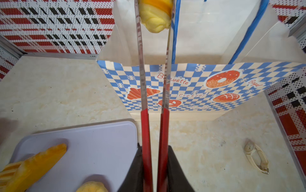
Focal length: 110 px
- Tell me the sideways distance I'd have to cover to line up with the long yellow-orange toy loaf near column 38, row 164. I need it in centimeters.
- left 29.5 cm
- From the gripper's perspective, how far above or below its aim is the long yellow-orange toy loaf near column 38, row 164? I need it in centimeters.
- down 18.4 cm
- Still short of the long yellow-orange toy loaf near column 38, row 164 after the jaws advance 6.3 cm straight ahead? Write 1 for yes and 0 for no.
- 1
